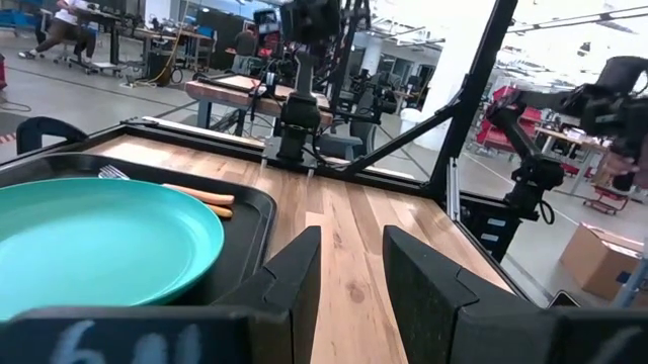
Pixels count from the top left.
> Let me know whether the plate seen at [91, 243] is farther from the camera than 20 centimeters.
yes
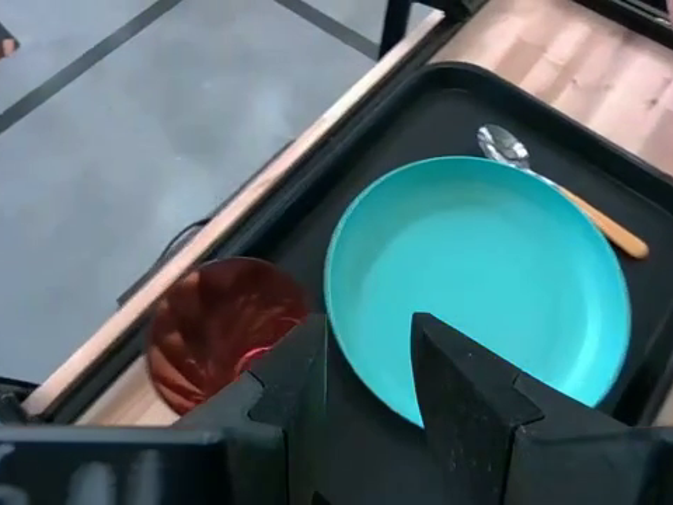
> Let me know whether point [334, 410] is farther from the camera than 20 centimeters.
yes
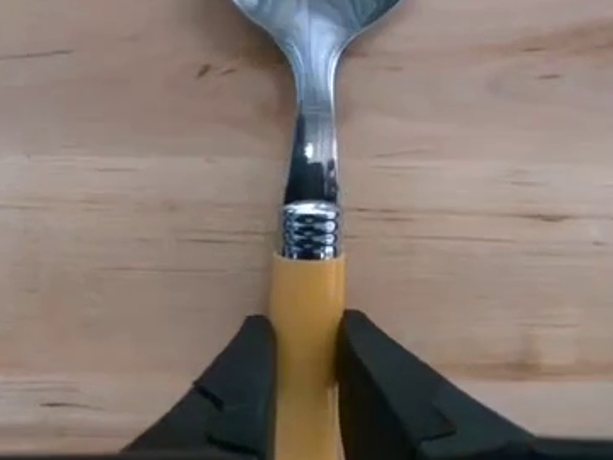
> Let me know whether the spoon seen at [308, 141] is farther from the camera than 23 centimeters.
no
